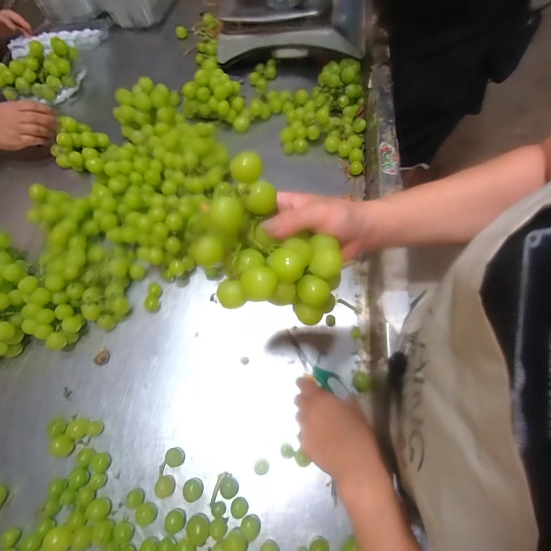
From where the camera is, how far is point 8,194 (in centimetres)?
65.6

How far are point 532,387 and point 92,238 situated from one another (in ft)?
2.01

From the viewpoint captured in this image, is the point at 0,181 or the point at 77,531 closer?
the point at 77,531

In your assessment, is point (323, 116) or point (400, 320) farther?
point (323, 116)

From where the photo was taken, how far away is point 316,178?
0.63 m

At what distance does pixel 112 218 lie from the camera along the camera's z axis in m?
0.55

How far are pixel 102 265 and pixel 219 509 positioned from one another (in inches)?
15.44

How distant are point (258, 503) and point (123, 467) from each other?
0.19 m

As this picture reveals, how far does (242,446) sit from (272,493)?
68 millimetres

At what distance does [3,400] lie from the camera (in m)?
0.47

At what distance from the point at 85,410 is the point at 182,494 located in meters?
0.18

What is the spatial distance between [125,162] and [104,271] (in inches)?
8.43

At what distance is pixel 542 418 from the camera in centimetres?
15.2

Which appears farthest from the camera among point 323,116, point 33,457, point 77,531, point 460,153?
point 460,153

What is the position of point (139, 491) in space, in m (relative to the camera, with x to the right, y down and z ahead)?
(-0.180, 0.285, 0.418)

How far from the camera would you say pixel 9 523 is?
40.2cm

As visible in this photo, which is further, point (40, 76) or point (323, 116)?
point (40, 76)

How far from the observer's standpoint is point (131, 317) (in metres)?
0.52

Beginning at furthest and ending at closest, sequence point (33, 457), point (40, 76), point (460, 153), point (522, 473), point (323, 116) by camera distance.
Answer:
point (460, 153), point (40, 76), point (323, 116), point (33, 457), point (522, 473)

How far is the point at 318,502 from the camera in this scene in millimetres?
411

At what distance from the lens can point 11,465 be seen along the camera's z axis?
431 millimetres

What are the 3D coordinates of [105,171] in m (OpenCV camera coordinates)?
(-0.310, -0.190, 0.574)

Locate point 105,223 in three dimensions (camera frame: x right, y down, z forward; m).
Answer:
(-0.297, -0.091, 0.552)
